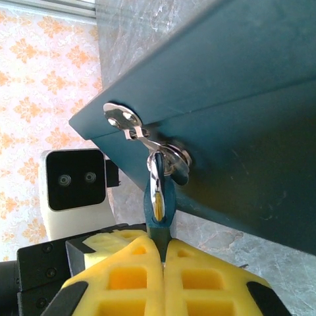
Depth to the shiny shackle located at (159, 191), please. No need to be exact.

9 centimeters.

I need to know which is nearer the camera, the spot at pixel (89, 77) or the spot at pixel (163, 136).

The spot at pixel (163, 136).

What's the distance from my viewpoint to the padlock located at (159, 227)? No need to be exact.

9 centimeters.

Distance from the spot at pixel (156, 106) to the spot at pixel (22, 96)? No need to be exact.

63 centimeters.

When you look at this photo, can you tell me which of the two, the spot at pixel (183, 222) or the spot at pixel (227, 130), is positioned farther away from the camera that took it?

The spot at pixel (183, 222).

